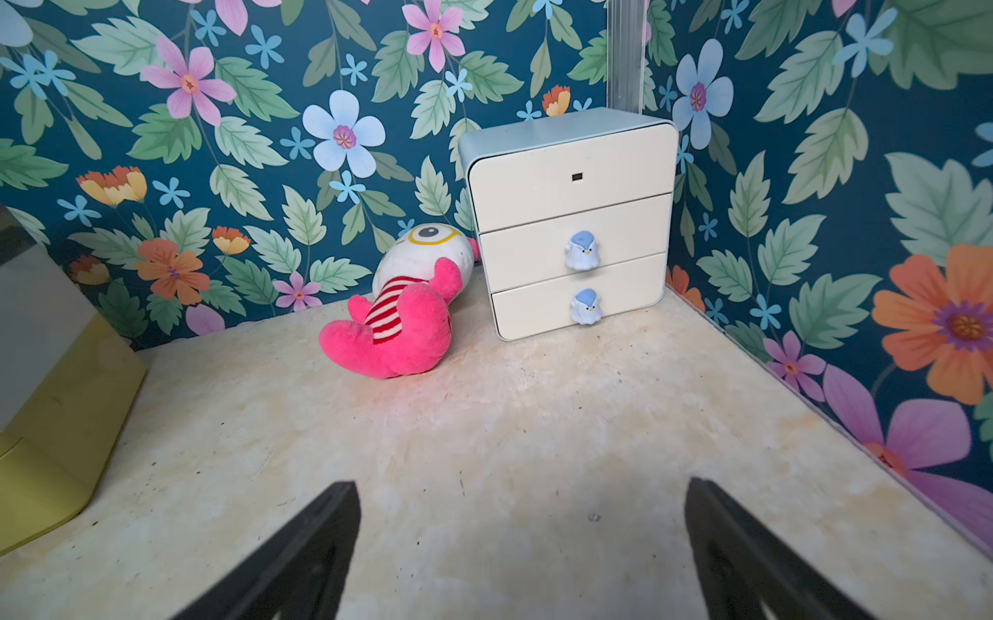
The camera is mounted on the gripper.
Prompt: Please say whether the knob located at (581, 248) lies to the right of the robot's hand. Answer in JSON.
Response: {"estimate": true}

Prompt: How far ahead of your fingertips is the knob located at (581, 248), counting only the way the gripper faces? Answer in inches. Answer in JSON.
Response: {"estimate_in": 9.2}

